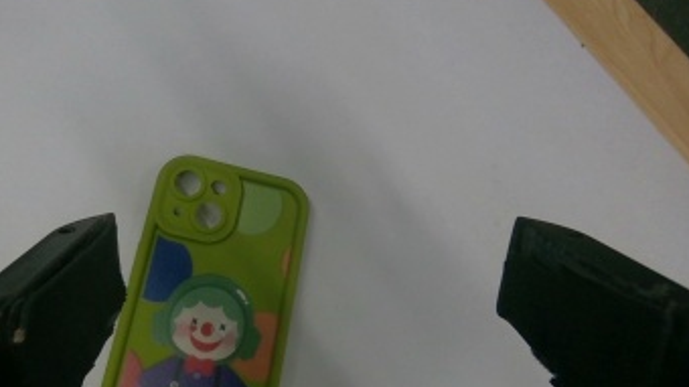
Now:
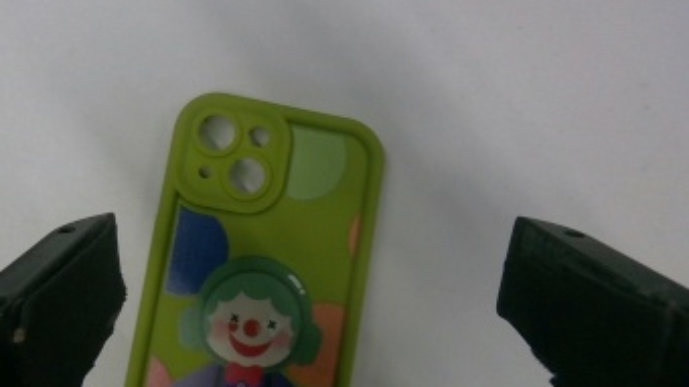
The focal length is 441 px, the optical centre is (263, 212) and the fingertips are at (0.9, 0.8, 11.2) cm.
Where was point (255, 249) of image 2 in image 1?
[212, 269]
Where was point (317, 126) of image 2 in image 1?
[261, 182]
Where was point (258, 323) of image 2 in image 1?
[212, 325]
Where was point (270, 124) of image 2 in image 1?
[227, 179]
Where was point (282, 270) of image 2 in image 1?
[232, 286]
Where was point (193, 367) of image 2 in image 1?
[160, 359]
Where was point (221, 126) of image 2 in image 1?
[191, 179]
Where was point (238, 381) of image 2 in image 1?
[194, 371]
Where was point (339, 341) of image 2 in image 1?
[273, 342]
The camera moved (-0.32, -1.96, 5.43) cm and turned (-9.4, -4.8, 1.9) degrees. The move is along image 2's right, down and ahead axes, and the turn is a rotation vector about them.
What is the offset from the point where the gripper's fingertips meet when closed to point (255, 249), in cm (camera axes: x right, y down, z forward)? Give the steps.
Same point in image 1: (212, 269)
Lens distortion: small
Without the rotation = (212, 269) rotated by (9.4, 4.8, -1.9) degrees = (250, 197)
Disparity in y = 197 - 249 = -52 px
Pixels from centre = 197 - 212 = -15 px
Depth = (focal length * move down - pixels from centre * move ahead) / disparity = (441 * (-1.96) - (-15) * 5.43) / (-52) = (-864.36 - (-81.45)) / (-52) = -782.91 / (-52) = 15.1 cm
Right of the camera = (x - centre x) * depth / focal length = (255 - 263) * 15.1 / 441 = -0.3 cm
Down from the camera = (y - centre y) * depth / focal length = (249 - 212) * 15.1 / 441 = 1.3 cm
From the fingertips = (right, down, depth) - fingertips = (-0.3, 1.3, 15.1) - (0.9, 0.8, 11.2) = (-1.2, 0.5, 3.9) cm
Would the fingertips close on that exact spot? no
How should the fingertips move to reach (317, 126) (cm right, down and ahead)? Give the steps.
Same point in image 1: (261, 182)
Lens distortion: small
Without the rotation = (261, 182) rotated by (9.4, 4.8, -1.9) degrees = (296, 107)
Disparity in x = 296 - 317 = -21 px
Pixels from centre = 296 - 263 = 33 px
Depth = (focal length * move right - pixels from centre * move ahead) / disparity = (441 * (-0.32) - 33 * 5.43) / (-21) = (-141.12 - 179.19) / (-21) = -320.31 / (-21) = 15.3 cm
Right of the camera = (x - centre x) * depth / focal length = (317 - 263) * 15.3 / 441 = 1.9 cm
Down from the camera = (y - centre y) * depth / focal length = (126 - 212) * 15.3 / 441 = -3.0 cm
From the fingertips = (right, down, depth) - fingertips = (1.9, -3.0, 15.3) - (0.9, 0.8, 11.2) = (1.0, -3.8, 4.1) cm
Would the fingertips close on that exact spot? no
